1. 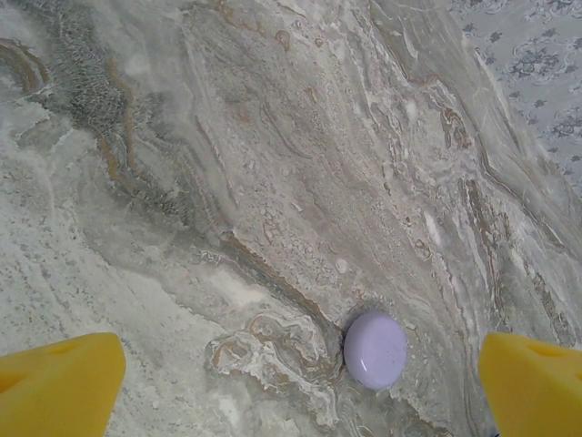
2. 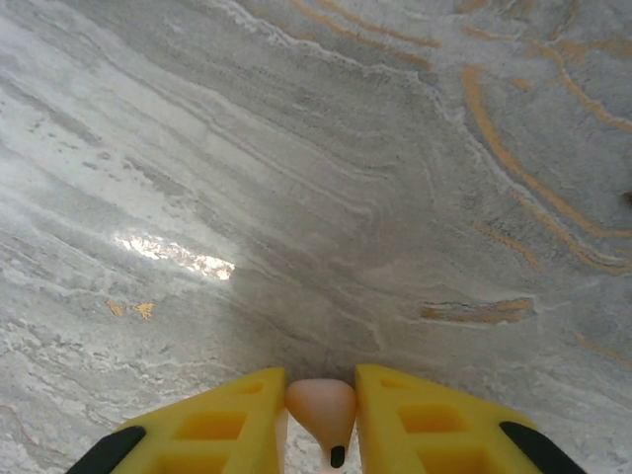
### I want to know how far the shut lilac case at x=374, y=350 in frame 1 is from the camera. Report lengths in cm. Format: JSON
{"estimate_cm": 23.1}

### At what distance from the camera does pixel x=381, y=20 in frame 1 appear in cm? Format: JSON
{"estimate_cm": 32.6}

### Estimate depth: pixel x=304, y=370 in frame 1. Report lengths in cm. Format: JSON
{"estimate_cm": 22.2}

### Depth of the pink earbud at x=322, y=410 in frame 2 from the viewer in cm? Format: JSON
{"estimate_cm": 8.6}

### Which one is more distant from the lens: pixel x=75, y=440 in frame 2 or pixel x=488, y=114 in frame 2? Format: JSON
{"estimate": "pixel x=75, y=440 in frame 2"}

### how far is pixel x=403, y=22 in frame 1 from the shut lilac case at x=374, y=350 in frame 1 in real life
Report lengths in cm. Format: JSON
{"estimate_cm": 30.5}

